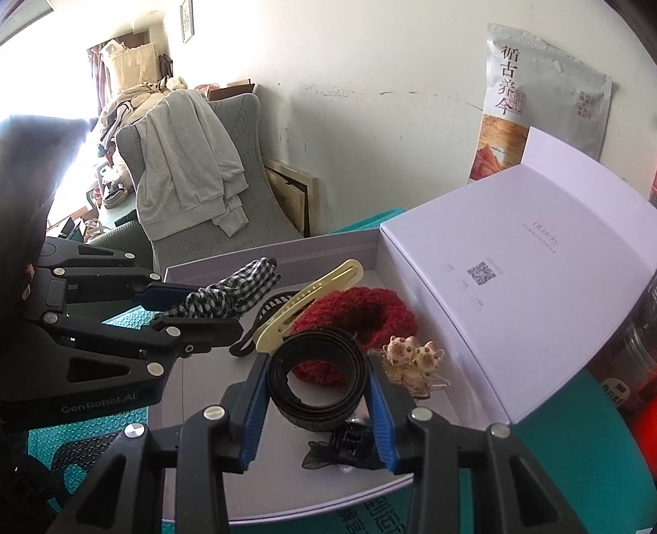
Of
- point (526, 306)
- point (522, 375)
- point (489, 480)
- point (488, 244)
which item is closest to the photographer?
point (489, 480)

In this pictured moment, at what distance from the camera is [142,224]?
0.628 metres

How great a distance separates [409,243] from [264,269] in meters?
0.138

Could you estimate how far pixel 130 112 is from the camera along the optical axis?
1.432 m

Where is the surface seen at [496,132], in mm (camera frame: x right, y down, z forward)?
(236, -191, 292)

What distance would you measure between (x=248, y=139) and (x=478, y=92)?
2.206 ft

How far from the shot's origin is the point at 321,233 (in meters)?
0.909

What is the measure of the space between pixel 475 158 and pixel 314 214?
0.603 meters

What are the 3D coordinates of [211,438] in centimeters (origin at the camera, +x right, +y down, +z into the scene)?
(-3.2, 4.6, 5.8)

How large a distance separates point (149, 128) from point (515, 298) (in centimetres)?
85.1

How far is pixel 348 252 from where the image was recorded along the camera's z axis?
0.281 metres

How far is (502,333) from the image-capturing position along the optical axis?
153 mm

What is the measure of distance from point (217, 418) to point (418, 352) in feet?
0.413

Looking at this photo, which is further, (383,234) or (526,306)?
(383,234)

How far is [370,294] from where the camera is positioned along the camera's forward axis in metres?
0.215

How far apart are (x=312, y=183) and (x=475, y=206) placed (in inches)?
24.91

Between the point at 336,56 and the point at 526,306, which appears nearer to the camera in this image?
the point at 526,306

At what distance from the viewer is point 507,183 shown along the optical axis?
0.250 m

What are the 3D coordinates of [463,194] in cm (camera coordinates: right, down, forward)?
(14.6, -8.0, 26.1)

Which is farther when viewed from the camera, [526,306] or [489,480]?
[526,306]

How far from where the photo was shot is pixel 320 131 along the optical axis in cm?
68.4

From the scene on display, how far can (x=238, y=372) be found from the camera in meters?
0.205

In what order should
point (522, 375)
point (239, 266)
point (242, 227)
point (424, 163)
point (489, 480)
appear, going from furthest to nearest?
point (242, 227) → point (424, 163) → point (239, 266) → point (522, 375) → point (489, 480)
